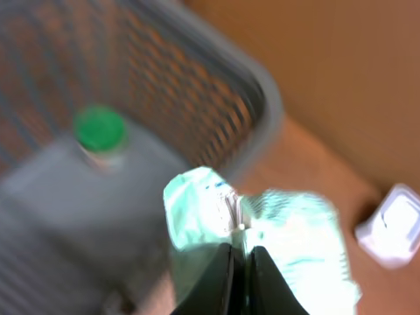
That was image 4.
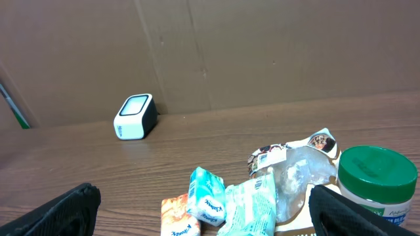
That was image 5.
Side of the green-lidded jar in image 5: right.
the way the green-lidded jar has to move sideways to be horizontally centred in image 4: right.
